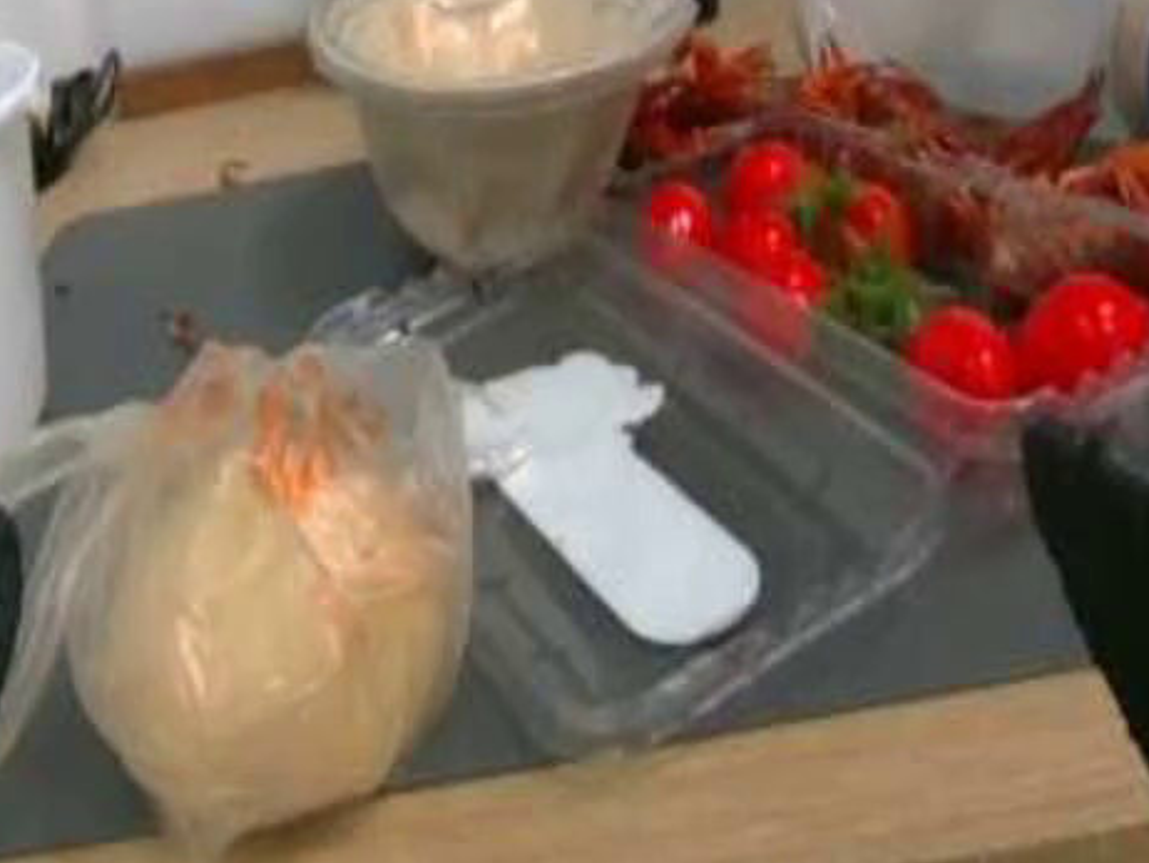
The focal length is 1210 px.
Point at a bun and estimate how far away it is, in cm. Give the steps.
Location: (277, 610)
Opposite edges: (70, 603), (471, 603)
Span in pixels = 471 − 70 = 401 px
Actual span ≈ 8.4 cm
Distance from the camera = focal length × actual span / span in pixels = 1210 × 8.4 / 401 = 25.3 cm
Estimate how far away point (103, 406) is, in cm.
42.9
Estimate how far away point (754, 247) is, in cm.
37.5
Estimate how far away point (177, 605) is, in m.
0.232
